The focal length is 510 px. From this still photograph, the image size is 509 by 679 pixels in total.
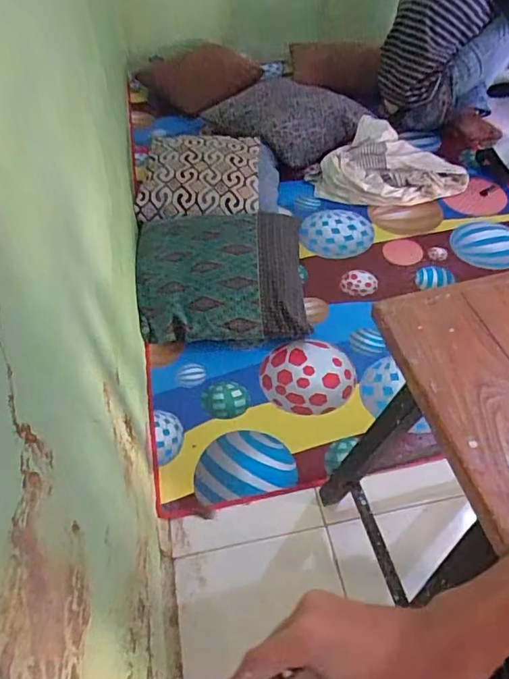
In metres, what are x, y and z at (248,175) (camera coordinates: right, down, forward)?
(-0.019, -0.494, 1.543)

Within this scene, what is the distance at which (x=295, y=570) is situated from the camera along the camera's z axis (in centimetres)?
95.2

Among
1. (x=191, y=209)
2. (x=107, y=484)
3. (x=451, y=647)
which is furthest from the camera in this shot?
(x=191, y=209)

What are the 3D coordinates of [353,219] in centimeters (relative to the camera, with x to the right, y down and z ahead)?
(29.8, -36.1, 154.6)

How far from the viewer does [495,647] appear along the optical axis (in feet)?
0.947

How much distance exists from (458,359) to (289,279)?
2.894 feet

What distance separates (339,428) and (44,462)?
74.4 centimetres

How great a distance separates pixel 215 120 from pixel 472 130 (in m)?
0.901

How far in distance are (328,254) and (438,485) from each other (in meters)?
0.715

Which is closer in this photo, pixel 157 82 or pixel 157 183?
pixel 157 183

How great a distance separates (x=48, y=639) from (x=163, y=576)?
21.90 inches

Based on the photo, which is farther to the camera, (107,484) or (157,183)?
(157,183)

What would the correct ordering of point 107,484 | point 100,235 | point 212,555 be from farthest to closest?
point 100,235
point 212,555
point 107,484

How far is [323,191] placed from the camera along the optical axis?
5.303 feet

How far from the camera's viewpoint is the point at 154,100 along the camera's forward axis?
205.3 cm

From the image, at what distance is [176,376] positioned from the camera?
120.0 centimetres

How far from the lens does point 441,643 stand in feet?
0.951

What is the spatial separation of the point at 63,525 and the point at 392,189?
137.8 cm

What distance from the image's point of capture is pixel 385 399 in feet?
3.711

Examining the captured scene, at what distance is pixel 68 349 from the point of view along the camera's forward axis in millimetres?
620

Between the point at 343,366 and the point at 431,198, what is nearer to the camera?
the point at 343,366

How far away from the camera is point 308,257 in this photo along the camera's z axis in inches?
57.37

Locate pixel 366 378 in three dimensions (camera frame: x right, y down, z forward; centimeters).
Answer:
(26.3, 9.1, 120.0)
